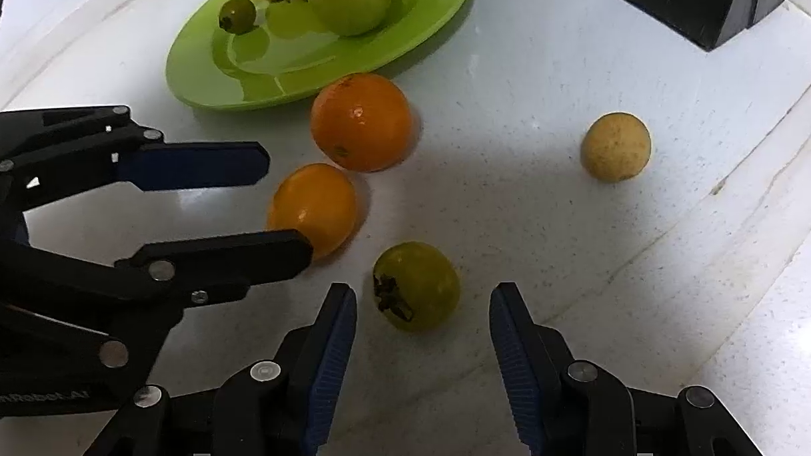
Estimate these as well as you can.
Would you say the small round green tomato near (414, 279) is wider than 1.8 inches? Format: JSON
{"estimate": false}

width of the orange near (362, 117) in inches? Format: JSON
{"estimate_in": 1.6}

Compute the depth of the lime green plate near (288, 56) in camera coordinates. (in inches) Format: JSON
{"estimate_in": 9.3}

